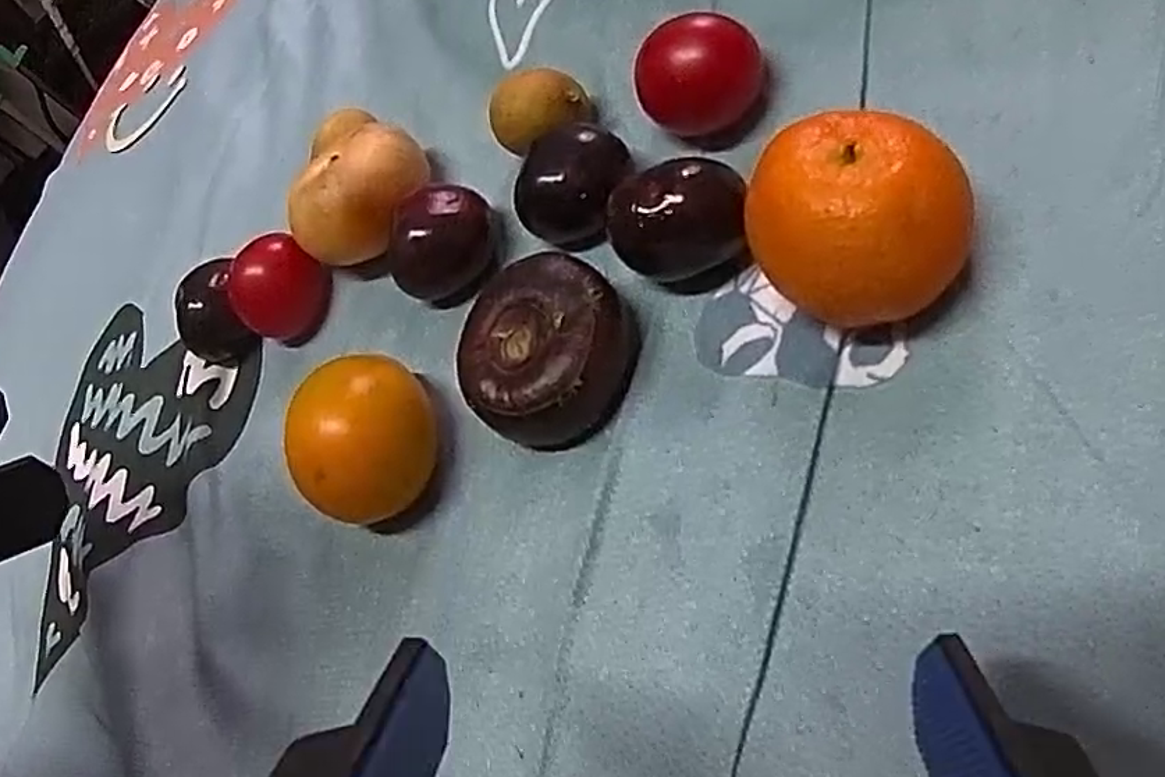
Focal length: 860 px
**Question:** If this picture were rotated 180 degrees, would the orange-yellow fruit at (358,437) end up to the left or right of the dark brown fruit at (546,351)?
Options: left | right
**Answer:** right

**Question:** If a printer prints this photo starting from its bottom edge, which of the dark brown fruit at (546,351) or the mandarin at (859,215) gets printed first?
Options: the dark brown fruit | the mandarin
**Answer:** the dark brown fruit

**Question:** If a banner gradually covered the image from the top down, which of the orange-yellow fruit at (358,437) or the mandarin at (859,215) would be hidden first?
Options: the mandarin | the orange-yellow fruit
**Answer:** the mandarin

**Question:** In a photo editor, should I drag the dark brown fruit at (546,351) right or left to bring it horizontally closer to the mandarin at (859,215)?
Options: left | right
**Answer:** right

